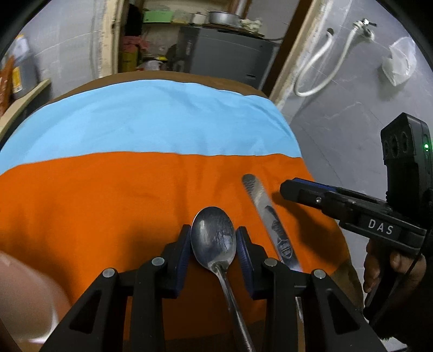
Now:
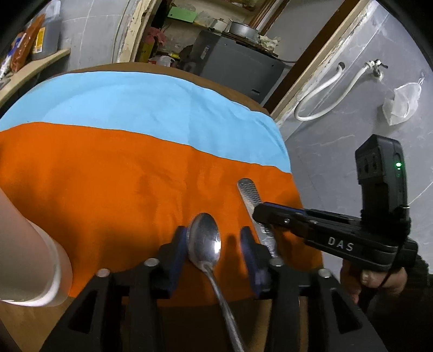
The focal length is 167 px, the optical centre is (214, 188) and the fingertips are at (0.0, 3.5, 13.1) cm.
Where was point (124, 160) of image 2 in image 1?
[103, 184]
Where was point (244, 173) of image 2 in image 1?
[243, 169]
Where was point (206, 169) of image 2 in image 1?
[196, 175]
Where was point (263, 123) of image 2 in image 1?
[260, 106]
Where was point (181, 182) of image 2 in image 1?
[168, 196]
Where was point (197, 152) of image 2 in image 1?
[183, 157]
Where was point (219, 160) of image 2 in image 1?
[211, 160]
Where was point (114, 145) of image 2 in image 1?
[91, 170]
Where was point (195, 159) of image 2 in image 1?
[181, 166]
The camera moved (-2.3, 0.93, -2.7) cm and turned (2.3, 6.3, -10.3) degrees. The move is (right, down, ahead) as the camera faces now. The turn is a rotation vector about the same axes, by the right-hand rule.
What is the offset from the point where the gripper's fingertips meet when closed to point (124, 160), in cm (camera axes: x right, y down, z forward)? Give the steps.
Match in image 1: (103, 184)
Lens distortion: too large to triangulate
Estimated depth ≈ 13.1 cm
Right of the camera ≈ -7.9 cm
Down from the camera ≈ -2.4 cm
From the fingertips = (right, down, depth) - fingertips = (-7.9, -2.4, 13.1) - (0.0, 3.5, 13.1) = (-7.9, -5.9, 0.0) cm
Between the fingers? no
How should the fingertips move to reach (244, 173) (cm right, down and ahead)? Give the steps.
Match in image 1: (243, 169)
Lens distortion: small
Without the rotation = (243, 169) rotated by (-2.3, -6.3, 10.3) degrees = (227, 180)
Disparity in x = 227 - 244 = -17 px
Pixels from centre = 227 - 214 = 13 px
Depth = (focal length * move right - pixels from centre * move ahead) / disparity = (167 * (-2.3) - 13 * (-2.7)) / (-17) = (-384.1 - (-35.1)) / (-17) = -349 / (-17) = 20.5 cm
Right of the camera = (x - centre x) * depth / focal length = (244 - 214) * 20.5 / 167 = 3.7 cm
Down from the camera = (y - centre y) * depth / focal length = (173 - 188) * 20.5 / 167 = -1.8 cm
From the fingertips = (right, down, depth) - fingertips = (3.7, -1.8, 20.5) - (0.0, 3.5, 13.1) = (3.7, -5.3, 7.4) cm
Between the fingers? no
